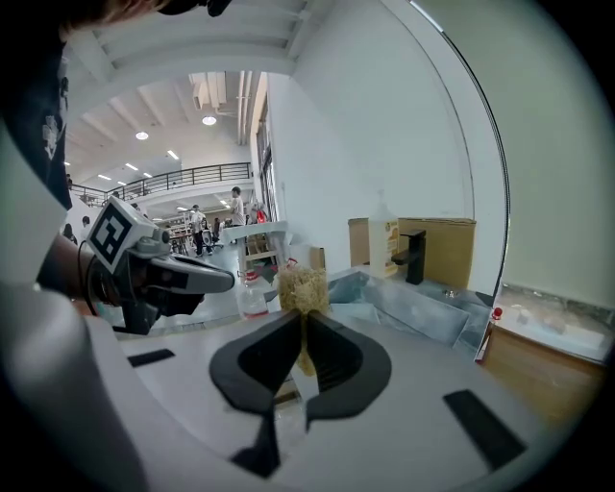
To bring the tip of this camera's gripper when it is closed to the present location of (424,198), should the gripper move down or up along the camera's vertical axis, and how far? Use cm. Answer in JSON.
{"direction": "up", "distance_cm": 20.4}

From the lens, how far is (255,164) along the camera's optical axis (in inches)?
191.57

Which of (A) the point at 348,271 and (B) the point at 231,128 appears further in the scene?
(B) the point at 231,128

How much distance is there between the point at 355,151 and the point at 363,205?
0.30 meters

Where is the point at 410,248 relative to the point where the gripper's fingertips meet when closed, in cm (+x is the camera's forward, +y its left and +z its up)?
(28.7, -32.8, 2.7)

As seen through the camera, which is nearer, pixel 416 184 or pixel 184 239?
pixel 416 184

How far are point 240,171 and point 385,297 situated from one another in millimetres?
6174

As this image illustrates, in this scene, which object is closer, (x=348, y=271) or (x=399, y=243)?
(x=399, y=243)

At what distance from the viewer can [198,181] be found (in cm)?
450.7

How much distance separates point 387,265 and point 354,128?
71.6cm

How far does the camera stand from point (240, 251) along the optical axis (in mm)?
1287

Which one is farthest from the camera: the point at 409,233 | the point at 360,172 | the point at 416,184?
the point at 360,172

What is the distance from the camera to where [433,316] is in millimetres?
299

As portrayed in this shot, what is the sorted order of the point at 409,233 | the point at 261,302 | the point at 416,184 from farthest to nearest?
the point at 261,302 > the point at 416,184 > the point at 409,233

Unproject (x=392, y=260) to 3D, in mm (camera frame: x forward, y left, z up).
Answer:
(358, -231, -56)

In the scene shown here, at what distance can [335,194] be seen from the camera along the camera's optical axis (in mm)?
921

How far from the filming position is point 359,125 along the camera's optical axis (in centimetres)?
60.8

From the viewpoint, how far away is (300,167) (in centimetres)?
134.9

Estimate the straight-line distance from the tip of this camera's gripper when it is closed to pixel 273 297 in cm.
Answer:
38.0

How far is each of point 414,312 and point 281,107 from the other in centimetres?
244.1

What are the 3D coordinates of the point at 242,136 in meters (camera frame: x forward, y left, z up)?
(4.643, 2.494, 3.998)

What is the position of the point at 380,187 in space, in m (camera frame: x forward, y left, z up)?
(0.603, -0.334, 0.240)

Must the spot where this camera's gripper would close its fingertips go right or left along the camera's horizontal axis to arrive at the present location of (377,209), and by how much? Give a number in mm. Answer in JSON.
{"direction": "right", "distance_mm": 254}

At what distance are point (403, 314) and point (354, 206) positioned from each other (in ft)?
1.93

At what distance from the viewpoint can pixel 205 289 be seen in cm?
14.6

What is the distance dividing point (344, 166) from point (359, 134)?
207mm

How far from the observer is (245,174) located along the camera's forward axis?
518.5 centimetres
